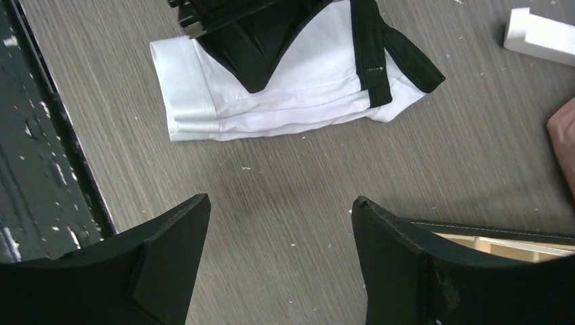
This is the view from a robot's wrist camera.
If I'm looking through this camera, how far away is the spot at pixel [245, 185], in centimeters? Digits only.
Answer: 25.2
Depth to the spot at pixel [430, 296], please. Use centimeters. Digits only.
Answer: 7.1
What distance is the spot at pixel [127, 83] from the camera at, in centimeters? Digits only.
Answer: 23.8
